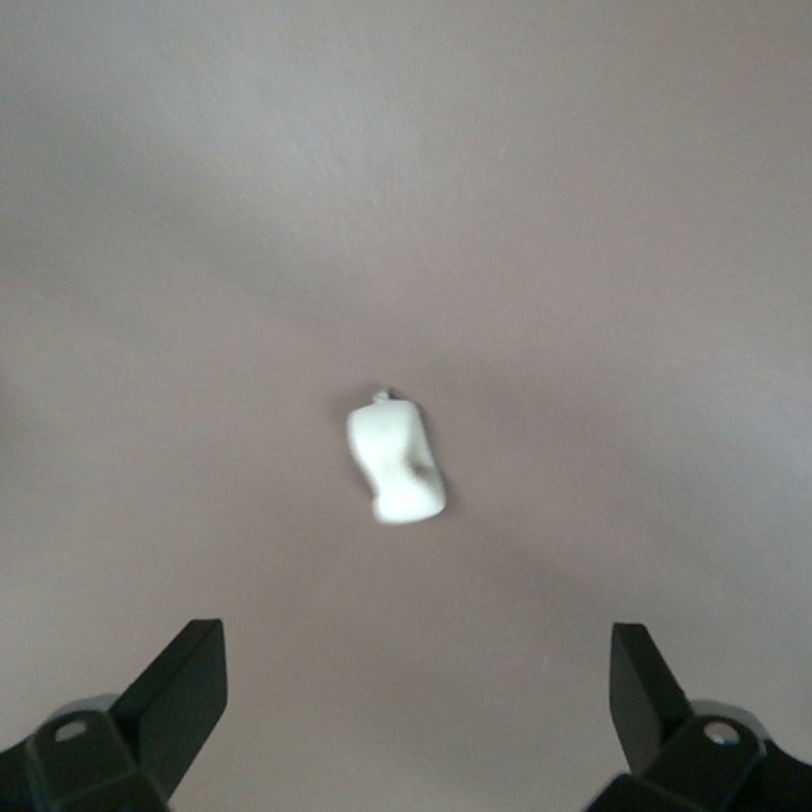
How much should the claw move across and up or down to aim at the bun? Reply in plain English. 2.3 centimetres left and 2.4 centimetres up, roughly.
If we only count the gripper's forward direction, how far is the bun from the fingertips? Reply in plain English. About 17.5 centimetres along the axis.
